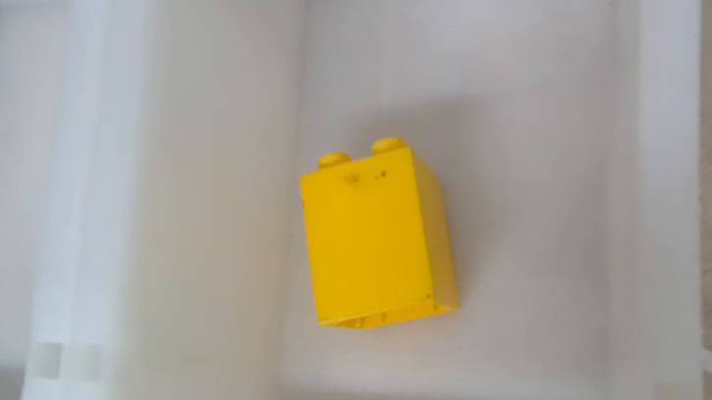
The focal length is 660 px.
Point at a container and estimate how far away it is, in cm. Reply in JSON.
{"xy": [662, 193], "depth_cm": 11.8}
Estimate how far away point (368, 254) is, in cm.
16.9
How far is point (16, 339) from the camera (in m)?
0.224
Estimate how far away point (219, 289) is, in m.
0.168
